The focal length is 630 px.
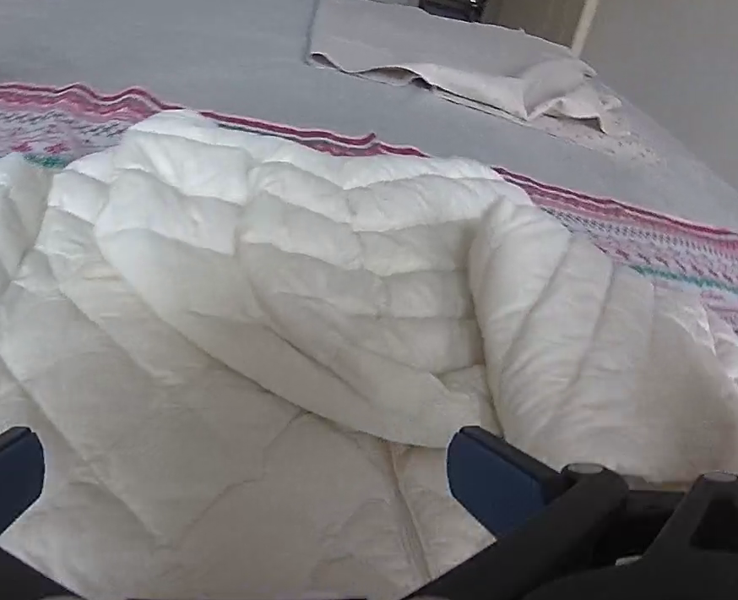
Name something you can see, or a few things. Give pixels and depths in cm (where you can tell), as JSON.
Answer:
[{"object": "beige cloth", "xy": [469, 68]}, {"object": "grey bed sheet", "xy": [105, 18], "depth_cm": 71.5}, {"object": "white quilted puffer jacket", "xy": [173, 305], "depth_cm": 25.9}]

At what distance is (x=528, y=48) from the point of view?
1226 millimetres

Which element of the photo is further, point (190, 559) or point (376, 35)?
point (376, 35)

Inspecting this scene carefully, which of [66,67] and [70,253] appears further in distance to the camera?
[66,67]

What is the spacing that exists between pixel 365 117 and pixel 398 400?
425 millimetres

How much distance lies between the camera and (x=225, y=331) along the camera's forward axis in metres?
0.26

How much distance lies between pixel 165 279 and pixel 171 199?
48 millimetres

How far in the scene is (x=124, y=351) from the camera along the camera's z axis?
0.24 metres

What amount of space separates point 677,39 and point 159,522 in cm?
200.6

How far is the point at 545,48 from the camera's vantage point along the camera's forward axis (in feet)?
4.19

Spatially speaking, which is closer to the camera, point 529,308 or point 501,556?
point 501,556

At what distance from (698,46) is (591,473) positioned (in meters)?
1.94

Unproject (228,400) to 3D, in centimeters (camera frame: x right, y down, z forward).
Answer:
(-5.5, 4.0, 24.1)

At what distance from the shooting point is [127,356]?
0.794 feet

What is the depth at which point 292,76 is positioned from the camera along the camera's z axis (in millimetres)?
672

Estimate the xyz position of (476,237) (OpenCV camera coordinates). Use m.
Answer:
(0.057, -0.033, 0.328)

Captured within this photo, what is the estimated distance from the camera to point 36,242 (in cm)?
27.5

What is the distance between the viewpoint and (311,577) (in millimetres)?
190
